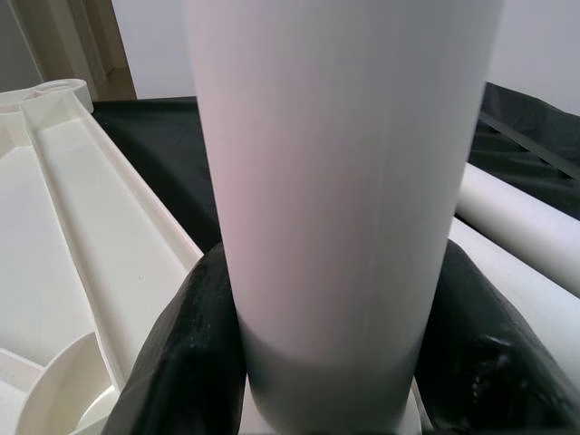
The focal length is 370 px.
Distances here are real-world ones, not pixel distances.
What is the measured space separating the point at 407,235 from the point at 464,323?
0.017 meters

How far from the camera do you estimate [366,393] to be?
0.211 feet

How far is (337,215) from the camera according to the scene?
5.1 centimetres

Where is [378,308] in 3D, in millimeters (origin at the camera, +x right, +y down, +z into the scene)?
(13, 15, 56)

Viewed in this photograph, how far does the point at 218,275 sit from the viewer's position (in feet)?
0.221

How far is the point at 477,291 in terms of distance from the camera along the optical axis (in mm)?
61

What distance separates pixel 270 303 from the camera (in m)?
0.057

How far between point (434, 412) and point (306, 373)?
0.074 ft

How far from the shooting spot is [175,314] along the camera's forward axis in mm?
61

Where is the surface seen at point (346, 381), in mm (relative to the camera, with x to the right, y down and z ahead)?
(10, 29, 62)

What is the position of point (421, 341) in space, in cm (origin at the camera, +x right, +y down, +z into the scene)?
(2.3, 2.2, 6.4)

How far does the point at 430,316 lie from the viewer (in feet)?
0.206

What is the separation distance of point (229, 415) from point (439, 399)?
3.5cm

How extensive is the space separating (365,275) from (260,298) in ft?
0.055

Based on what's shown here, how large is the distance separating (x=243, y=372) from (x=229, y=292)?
0.049 feet

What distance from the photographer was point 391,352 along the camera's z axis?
6.1 centimetres

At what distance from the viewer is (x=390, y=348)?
0.060m
